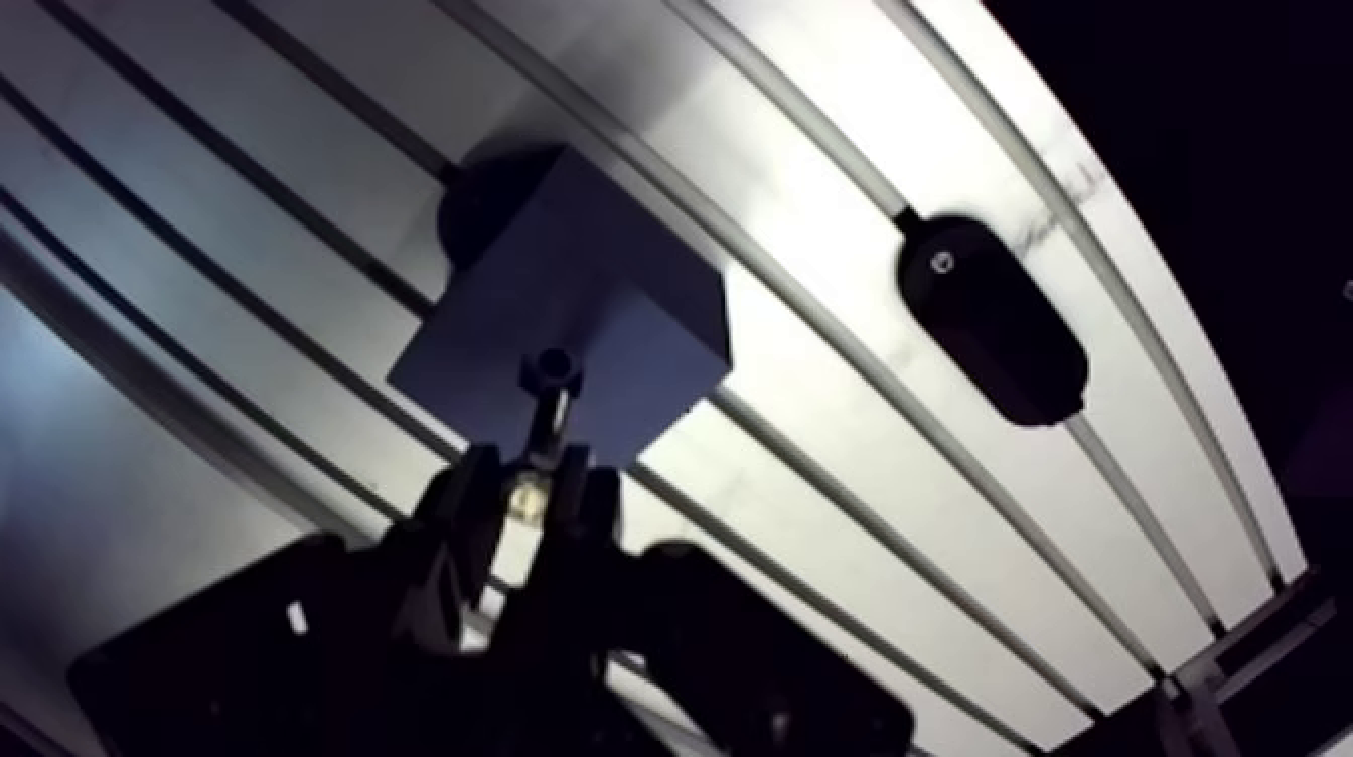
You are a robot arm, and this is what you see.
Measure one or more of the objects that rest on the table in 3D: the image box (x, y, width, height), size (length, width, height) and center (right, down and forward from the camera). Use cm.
1. black oval object: [896, 213, 193, 214], [8.9, 4.3, 3.2], [11.7, -2.2, 26.8] cm

